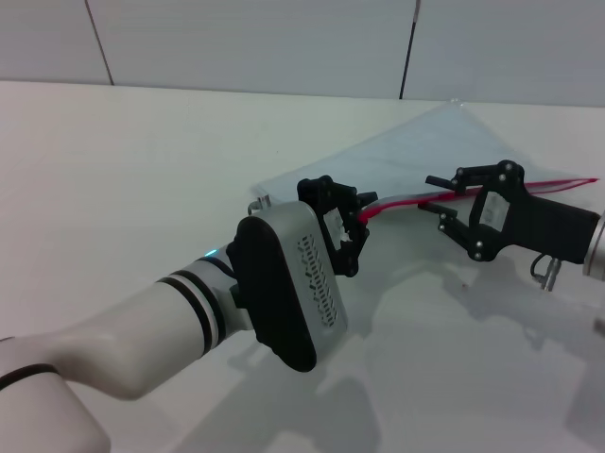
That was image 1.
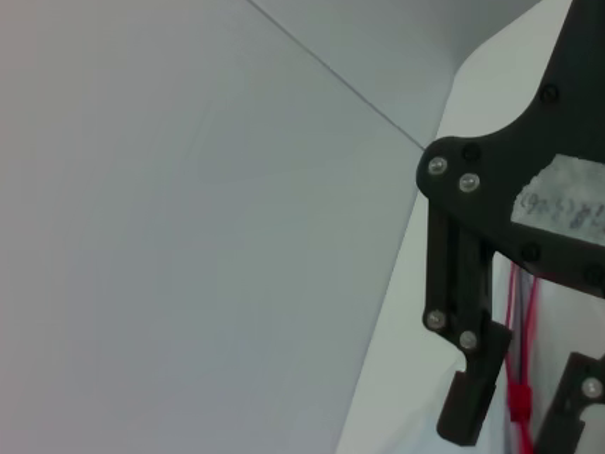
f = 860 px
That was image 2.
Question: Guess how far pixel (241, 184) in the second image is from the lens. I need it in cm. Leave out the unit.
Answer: 60.1

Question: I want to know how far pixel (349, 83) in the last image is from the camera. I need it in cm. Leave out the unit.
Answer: 71.4

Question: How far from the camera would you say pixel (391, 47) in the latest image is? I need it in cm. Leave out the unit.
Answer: 75.9

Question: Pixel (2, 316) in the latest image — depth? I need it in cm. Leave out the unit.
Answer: 46.0

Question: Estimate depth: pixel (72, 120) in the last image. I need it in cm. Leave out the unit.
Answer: 52.9

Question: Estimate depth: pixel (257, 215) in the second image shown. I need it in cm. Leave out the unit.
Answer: 60.0

